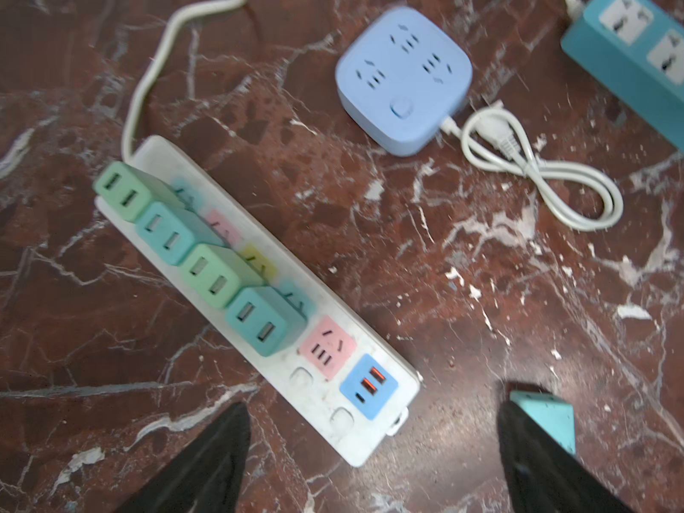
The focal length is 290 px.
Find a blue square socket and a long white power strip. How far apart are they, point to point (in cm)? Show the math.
Blue square socket: pixel (371, 385), depth ≈ 22.2 cm
Long white power strip: pixel (319, 396), depth ≈ 22.0 cm
Difference across the image ≈ 4.0 cm
Depth difference = 22.2 - 22.0 = 0.2 cm
Distance = √(difference across the image² + depth difference²) = √(4.0² + 0.2²) = 4.0 cm
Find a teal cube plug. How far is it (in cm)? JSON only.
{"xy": [547, 408], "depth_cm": 21.7}
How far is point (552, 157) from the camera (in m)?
0.264
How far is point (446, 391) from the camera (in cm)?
24.5
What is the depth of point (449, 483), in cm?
23.7
